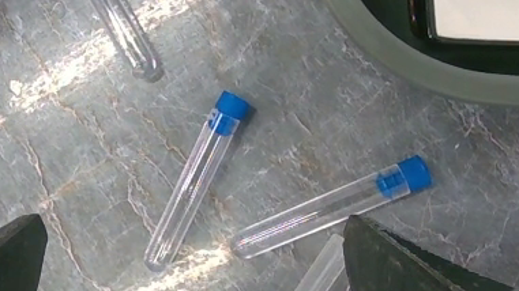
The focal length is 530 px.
does the gripper's pointing line pass within 4 centimetres of the blue-capped tube near (x=409, y=177)
(yes/no)

No

What's the approach-axis offset to the blue-capped tube near (x=409, y=177) from the fingertips in cm? No need to be exact. Just the number.

5

